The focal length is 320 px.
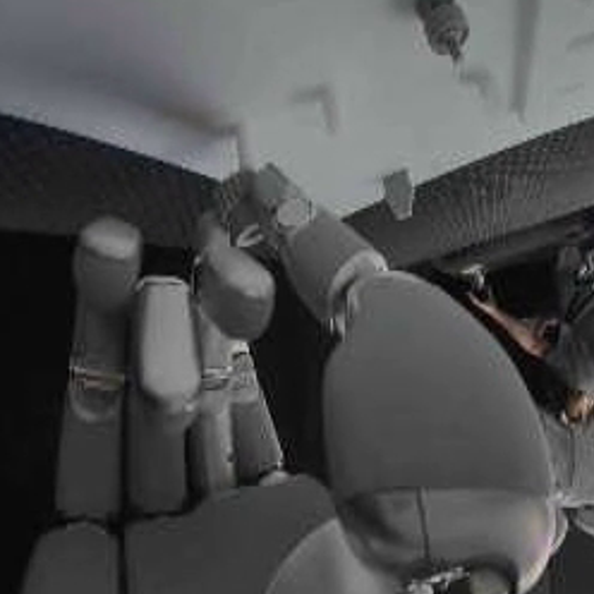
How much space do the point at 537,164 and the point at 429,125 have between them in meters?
0.178

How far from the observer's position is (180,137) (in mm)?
132

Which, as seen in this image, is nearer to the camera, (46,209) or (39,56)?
(39,56)

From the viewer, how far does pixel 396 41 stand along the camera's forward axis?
0.337 ft

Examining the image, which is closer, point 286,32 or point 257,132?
point 286,32

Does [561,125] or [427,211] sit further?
[427,211]

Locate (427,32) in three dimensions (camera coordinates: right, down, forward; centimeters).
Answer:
(4.2, -6.7, 8.5)

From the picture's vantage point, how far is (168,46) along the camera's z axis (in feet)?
0.284

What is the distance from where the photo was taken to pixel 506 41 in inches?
4.04

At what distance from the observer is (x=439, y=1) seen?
0.262 feet

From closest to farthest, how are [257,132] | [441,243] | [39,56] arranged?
[39,56] → [257,132] → [441,243]

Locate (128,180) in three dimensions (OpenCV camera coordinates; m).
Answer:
(-0.090, -0.050, 0.155)

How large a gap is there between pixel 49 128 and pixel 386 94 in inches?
5.70

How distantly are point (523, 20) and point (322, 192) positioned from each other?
6.13 inches

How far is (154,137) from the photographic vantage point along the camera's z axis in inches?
5.00

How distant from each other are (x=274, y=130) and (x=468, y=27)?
91 mm

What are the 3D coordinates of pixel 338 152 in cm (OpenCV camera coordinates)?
(2.4, -6.6, 17.7)

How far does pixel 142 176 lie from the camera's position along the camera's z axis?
15.5 centimetres

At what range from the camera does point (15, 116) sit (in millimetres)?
85

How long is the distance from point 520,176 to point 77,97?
0.360 metres

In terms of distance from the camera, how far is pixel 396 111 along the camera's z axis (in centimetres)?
14.7

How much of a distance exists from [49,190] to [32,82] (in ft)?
0.248

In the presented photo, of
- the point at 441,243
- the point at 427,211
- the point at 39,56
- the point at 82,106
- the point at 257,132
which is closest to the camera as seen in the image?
the point at 39,56
